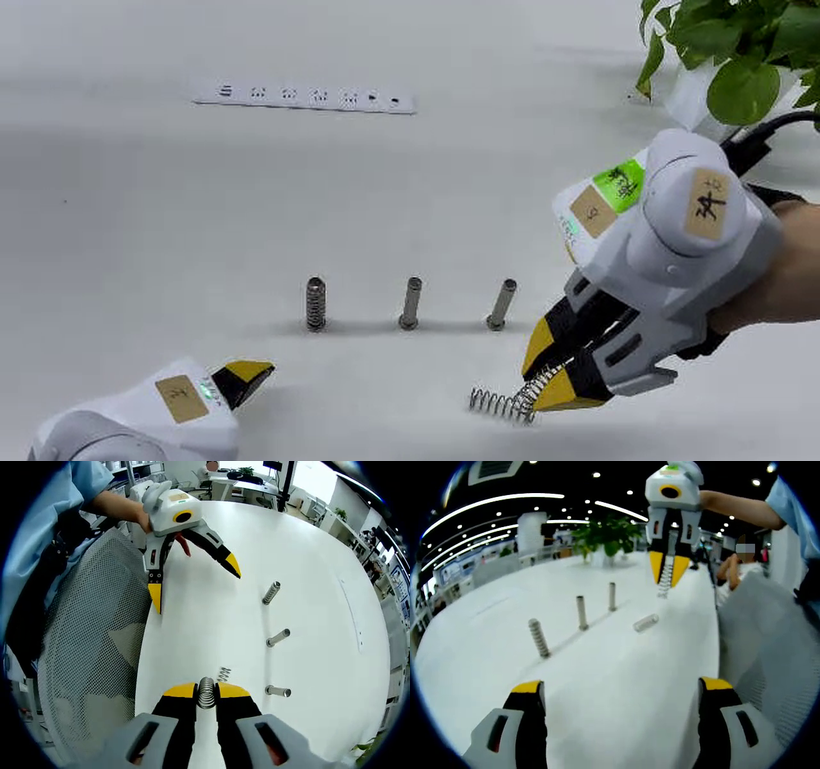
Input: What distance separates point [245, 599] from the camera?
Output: approximately 25.2 cm
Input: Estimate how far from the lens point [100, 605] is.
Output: approximately 18.4 cm
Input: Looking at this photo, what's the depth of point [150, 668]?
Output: approximately 20.1 cm
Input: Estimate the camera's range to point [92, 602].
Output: approximately 16.8 cm
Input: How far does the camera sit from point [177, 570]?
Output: approximately 28.2 cm
